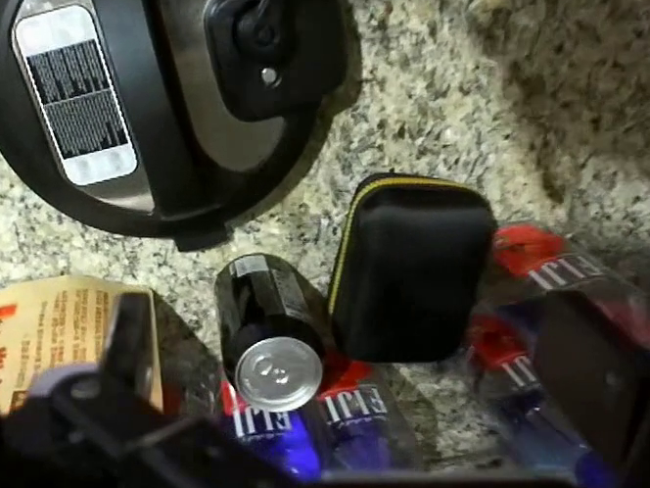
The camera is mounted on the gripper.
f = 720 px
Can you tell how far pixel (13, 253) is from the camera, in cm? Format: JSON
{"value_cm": 50.0}
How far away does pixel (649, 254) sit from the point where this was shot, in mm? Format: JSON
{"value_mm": 611}
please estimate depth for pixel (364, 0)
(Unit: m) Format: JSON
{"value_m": 0.488}
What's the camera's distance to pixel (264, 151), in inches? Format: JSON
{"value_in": 18.3}
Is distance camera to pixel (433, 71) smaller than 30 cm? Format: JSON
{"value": false}
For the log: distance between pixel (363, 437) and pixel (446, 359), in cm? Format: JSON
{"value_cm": 10.9}
